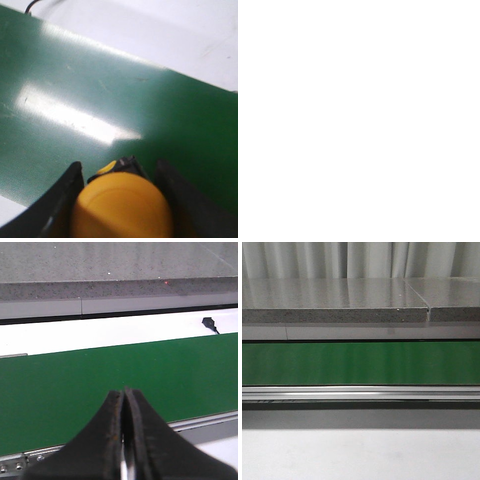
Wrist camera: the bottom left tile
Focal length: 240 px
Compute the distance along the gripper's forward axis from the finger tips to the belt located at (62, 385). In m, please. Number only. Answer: 0.199
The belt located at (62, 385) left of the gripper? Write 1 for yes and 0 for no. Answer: 1
